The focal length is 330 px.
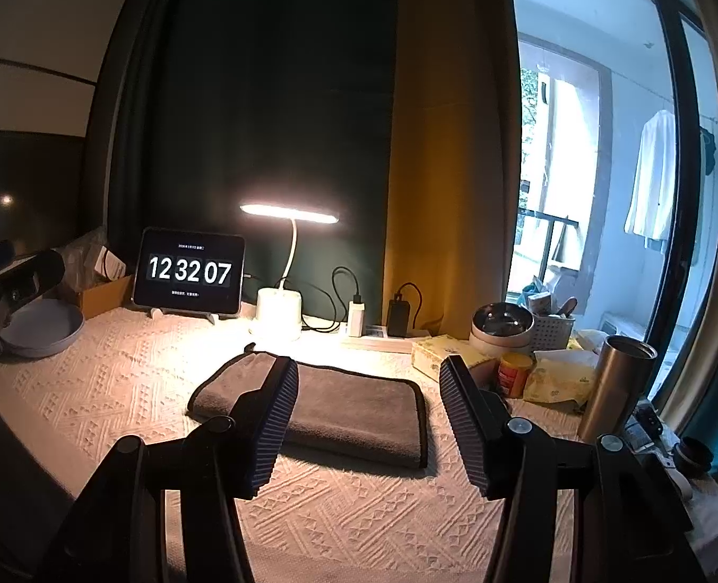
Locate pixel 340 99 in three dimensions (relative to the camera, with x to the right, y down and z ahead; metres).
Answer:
(-0.040, -0.379, 0.567)

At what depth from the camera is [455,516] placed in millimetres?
261

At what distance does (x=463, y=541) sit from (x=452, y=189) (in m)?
0.561

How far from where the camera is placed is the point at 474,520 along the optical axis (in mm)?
253

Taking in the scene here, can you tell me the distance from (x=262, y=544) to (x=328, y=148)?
0.637 metres

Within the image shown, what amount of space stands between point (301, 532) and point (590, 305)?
2575 mm

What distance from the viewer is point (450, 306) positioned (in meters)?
0.656

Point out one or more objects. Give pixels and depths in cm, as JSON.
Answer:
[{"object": "tablet clock", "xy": [189, 271], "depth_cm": 63.6}, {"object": "steel tumbler", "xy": [617, 388], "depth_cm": 31.5}, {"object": "lit desk lamp", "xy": [280, 311], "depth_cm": 64.7}]

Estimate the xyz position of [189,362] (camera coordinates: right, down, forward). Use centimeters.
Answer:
(-27.5, 11.7, 47.3)

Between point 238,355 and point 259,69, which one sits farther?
point 259,69

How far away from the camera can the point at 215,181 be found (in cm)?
65.3

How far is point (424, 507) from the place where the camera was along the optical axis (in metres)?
0.274

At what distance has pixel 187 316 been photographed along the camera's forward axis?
62.7 centimetres

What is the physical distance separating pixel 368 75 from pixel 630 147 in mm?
2267

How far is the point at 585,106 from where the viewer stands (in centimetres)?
172.8

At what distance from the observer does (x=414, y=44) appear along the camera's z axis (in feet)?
1.688

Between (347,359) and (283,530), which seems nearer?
(283,530)

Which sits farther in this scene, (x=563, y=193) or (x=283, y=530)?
(x=563, y=193)
